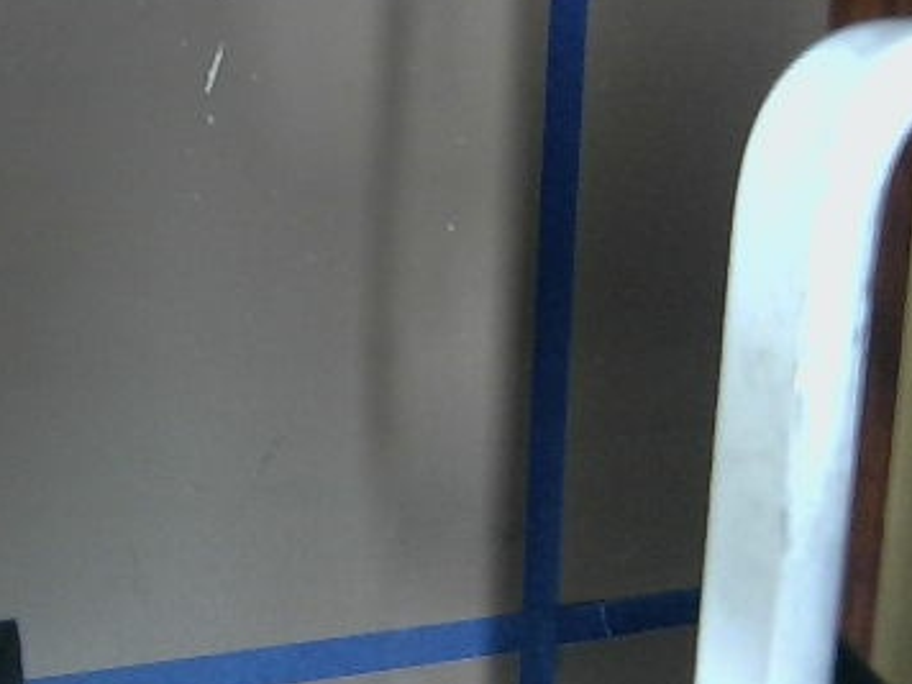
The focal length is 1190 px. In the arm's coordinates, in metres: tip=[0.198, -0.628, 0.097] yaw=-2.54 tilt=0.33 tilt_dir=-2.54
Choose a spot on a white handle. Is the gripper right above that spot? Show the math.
White handle: at (787, 444)
Where the gripper would land: (190, 434)
Gap right in the image ≈ 0.038 m
Gap up in the image ≈ 0.032 m
Image right, in the arm's axes = (cos(yaw), sin(yaw)) = (cos(-2.54), sin(-2.54)) = (-0.824, -0.566)
Image up, in the arm's axes = (-sin(yaw), cos(yaw)) = (0.566, -0.824)
Move = gap right · image right + gap up · image up = 0.038 · (-0.824, -0.566) + 0.032 · (0.566, -0.824) = (-0.013, -0.048) m
Goal = tip + move = (0.198, -0.628) + (-0.013, -0.048) = (0.185, -0.676) m
Length of the move = √((-0.013)² + (-0.048)²) = 0.050 m
Lined up (within 0.02 m)? 0.050 ≥ 0.02, so no
